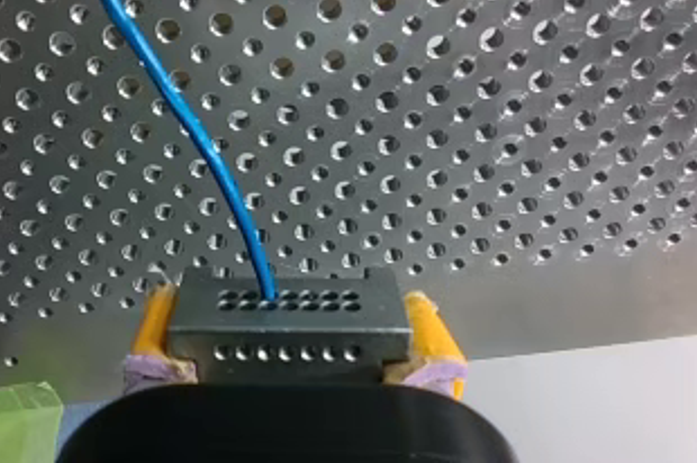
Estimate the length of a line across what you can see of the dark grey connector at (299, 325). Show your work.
Actual size ≈ 3.7 cm
Endpoints: (169, 325), (408, 325)
Size in the image = 408 − 169 = 239 px
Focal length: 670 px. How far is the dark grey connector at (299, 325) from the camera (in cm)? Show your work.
Depth = focal length × actual size / size in the image = 670 × 3.7 / 239 = 10.4 cm
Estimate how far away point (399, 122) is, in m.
0.274
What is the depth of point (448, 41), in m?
0.256
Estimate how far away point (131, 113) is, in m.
0.269
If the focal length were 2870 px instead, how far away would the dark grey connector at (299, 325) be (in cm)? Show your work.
Depth = focal length × actual size / size in the image = 2870 × 3.7 / 239 = 44.4 cm
